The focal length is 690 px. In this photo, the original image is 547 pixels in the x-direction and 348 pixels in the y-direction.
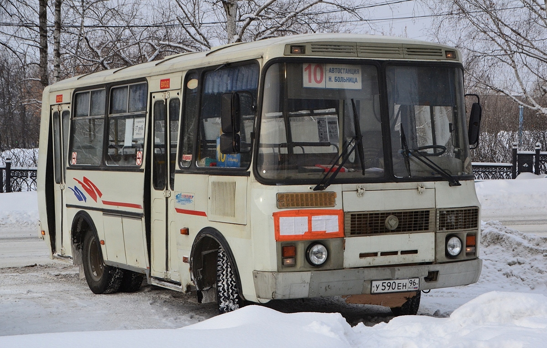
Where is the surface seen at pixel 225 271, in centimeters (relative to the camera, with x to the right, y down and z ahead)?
(-45, 92, 648)

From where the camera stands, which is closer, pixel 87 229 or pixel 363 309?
pixel 363 309

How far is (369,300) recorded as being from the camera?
20.1 ft

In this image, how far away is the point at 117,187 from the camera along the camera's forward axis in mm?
8281

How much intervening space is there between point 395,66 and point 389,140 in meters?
0.71

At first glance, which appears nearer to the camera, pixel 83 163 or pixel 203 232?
pixel 203 232

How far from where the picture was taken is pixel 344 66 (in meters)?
6.10

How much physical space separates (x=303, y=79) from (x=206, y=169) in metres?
1.41

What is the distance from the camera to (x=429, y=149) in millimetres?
6340

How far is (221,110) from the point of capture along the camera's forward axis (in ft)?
19.4

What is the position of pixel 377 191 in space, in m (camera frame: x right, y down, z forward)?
(0.91, 0.15, 6.04)

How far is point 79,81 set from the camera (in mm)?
9430

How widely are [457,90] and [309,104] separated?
1603 millimetres

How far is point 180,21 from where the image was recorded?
20.0 metres

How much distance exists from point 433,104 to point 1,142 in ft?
133

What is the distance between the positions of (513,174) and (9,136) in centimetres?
3937

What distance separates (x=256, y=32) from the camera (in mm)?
19250

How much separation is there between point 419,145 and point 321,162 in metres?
1.00

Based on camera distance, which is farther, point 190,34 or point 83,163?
point 190,34

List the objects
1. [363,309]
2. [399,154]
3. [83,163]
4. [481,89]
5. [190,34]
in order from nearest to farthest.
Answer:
[399,154] → [363,309] → [83,163] → [190,34] → [481,89]

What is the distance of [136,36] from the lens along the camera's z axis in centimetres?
2136

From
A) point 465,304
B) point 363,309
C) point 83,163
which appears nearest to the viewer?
point 465,304

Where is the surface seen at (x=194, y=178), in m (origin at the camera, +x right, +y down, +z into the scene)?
(-0.78, 0.04, 6.86)
